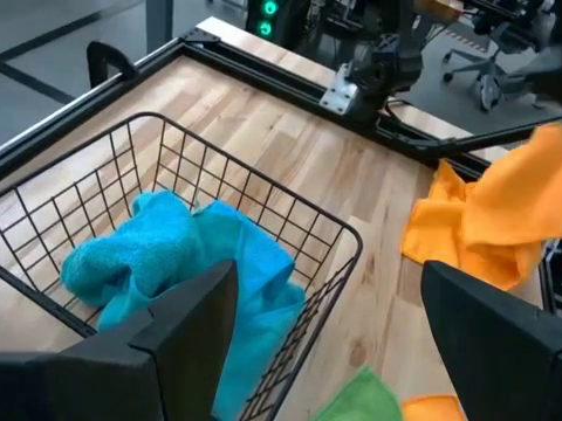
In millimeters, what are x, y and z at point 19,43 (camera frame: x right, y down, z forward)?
(-1448, -925, 2166)

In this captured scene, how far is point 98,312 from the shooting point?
1.309 ft

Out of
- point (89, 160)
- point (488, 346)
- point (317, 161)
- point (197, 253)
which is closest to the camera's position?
point (488, 346)

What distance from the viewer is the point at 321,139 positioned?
67.8 cm

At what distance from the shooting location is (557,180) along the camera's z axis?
46.2cm

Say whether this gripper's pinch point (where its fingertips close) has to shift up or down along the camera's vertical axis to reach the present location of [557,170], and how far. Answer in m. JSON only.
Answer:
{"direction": "up", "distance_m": 0.072}

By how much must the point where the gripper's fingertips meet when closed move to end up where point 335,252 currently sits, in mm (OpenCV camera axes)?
(60, 37, 412)

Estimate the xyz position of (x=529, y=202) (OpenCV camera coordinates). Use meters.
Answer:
(0.336, -0.010, 0.492)

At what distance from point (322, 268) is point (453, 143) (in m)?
0.368

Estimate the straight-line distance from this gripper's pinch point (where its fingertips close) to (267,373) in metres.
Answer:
0.313

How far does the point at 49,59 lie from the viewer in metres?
2.156

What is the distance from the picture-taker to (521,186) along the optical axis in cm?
49.2

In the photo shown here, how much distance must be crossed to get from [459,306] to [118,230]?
0.331m

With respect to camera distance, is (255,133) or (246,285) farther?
(255,133)

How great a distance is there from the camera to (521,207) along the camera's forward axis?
49.9 centimetres

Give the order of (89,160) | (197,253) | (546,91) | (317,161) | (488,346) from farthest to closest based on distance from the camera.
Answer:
(317,161) → (89,160) → (546,91) → (197,253) → (488,346)

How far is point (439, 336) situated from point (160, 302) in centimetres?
6.8

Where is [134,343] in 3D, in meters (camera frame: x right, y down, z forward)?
(-0.023, 0.021, 0.062)

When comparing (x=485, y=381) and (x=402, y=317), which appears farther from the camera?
(x=402, y=317)

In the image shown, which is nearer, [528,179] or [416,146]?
[528,179]

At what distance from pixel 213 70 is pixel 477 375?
0.748 metres

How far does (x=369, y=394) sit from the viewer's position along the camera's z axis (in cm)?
38.7

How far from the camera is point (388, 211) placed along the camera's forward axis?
597 millimetres

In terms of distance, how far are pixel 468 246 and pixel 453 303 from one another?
52.1 cm

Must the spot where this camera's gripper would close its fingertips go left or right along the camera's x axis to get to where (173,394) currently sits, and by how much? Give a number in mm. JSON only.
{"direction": "left", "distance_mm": 34}

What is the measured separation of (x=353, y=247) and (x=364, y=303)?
86 mm

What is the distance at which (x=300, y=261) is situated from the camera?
499 millimetres
